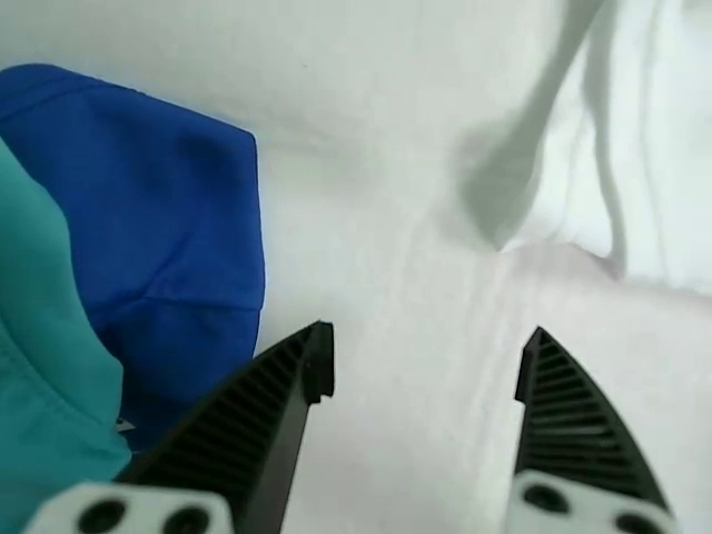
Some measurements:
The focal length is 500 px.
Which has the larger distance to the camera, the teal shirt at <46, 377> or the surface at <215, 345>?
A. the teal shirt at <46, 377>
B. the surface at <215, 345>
B.
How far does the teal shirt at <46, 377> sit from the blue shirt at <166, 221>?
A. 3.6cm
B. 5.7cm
B.
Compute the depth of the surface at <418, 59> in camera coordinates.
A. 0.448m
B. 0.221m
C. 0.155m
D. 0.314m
C.
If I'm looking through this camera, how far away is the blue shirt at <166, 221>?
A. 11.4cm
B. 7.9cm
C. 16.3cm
C.
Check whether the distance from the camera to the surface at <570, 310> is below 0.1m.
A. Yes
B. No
B.
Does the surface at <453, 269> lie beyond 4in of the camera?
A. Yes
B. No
A.
